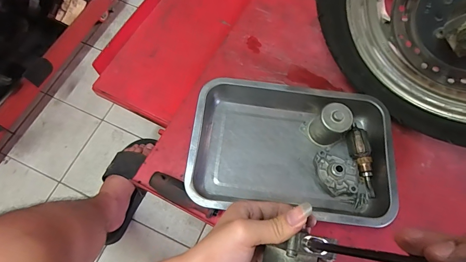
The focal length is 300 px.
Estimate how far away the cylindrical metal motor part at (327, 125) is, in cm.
48.8
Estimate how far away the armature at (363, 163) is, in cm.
48.9
